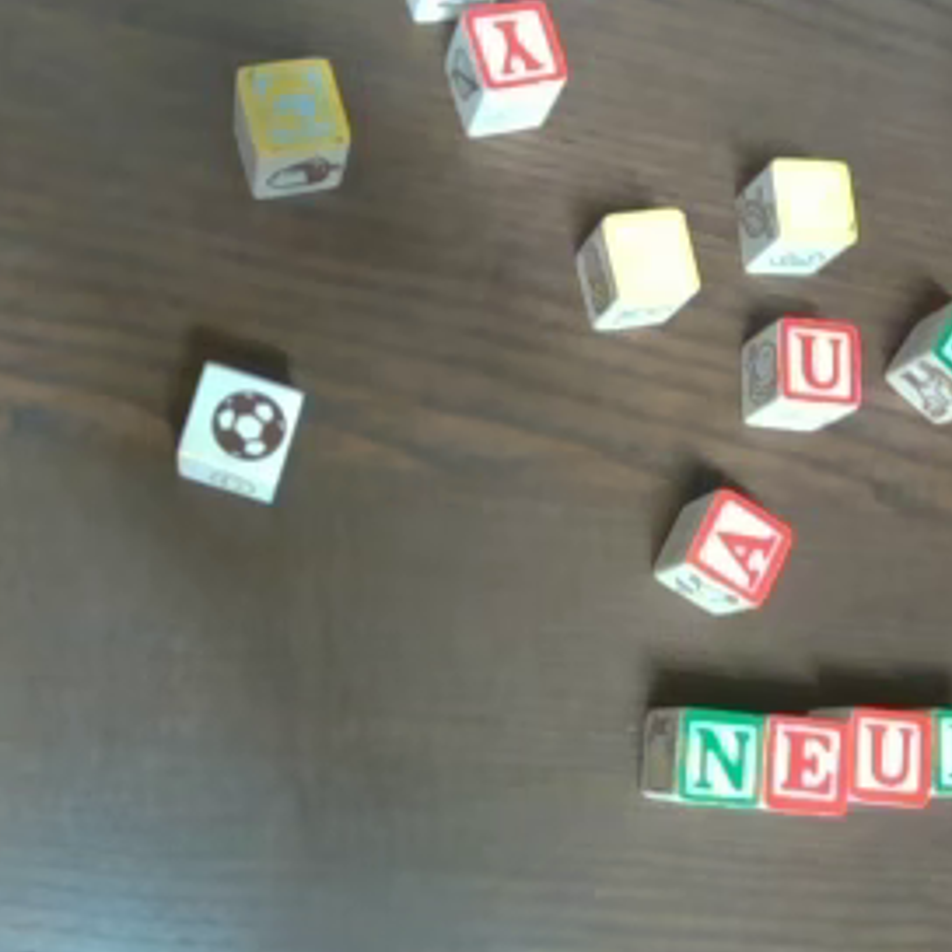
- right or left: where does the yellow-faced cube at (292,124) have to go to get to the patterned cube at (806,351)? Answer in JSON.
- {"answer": "right"}
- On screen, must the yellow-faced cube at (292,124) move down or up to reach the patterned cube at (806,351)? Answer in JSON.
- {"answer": "down"}
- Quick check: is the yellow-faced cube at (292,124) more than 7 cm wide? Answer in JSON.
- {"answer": false}
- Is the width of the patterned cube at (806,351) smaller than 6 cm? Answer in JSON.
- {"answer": true}
